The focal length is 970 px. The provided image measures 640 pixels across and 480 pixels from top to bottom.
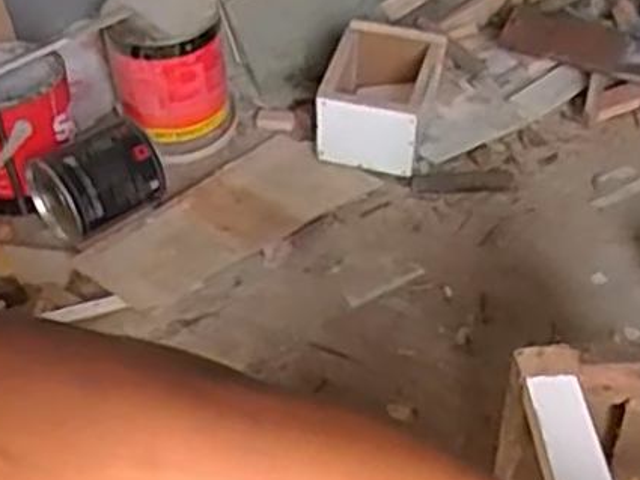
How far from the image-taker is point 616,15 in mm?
1449

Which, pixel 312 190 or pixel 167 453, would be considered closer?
pixel 167 453

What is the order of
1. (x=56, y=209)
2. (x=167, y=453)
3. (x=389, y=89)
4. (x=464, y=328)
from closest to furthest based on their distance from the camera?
(x=167, y=453) → (x=464, y=328) → (x=56, y=209) → (x=389, y=89)

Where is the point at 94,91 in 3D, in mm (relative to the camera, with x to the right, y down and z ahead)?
(-328, -216, 1402)

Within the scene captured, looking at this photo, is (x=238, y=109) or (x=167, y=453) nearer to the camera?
(x=167, y=453)

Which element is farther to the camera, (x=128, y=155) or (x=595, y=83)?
(x=595, y=83)

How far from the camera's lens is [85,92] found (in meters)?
1.40

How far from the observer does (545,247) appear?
1.12 meters

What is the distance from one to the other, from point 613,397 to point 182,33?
2.693 feet

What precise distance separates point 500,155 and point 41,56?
58.7 cm

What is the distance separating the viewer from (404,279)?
108.5cm

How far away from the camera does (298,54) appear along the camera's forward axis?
53.96 inches

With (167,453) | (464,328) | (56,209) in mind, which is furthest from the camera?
(56,209)

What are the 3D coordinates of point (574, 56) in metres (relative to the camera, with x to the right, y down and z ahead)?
(0.357, -0.258, 1.364)

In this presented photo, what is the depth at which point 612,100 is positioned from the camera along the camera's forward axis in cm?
131.5

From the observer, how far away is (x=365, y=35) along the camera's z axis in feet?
4.02

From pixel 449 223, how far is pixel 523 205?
99 millimetres

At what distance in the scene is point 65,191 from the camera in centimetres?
110.9

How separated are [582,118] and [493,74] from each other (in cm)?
14.7

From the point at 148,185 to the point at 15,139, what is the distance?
16.0 centimetres

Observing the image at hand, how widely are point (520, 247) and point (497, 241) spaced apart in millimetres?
26

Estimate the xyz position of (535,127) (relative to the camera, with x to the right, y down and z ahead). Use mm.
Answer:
(287, -151, 1297)

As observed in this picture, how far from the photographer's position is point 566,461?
19.65 inches
